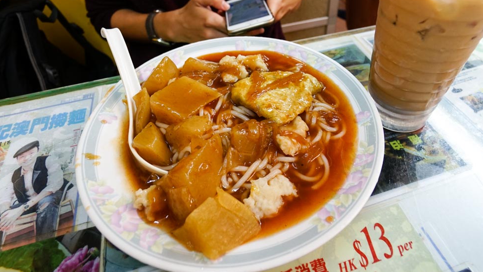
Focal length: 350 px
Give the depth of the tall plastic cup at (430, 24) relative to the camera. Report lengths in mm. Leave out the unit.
251
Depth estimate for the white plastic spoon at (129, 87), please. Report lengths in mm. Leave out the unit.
305
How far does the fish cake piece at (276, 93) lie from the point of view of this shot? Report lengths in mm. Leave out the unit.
302
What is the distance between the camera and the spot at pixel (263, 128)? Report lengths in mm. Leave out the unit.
276
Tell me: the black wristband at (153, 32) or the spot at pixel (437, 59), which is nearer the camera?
spot at pixel (437, 59)
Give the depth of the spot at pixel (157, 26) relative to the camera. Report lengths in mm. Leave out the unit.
464
